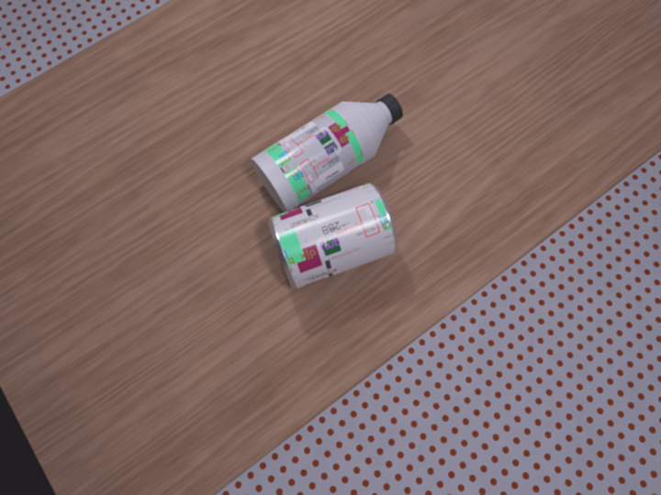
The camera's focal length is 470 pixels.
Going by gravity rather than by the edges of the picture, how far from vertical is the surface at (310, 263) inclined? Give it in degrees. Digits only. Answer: 45
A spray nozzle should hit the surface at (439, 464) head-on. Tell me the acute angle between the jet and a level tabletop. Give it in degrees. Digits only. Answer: 90
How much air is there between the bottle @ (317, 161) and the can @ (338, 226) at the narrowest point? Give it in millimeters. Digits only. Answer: 5
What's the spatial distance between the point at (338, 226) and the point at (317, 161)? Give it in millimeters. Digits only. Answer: 75
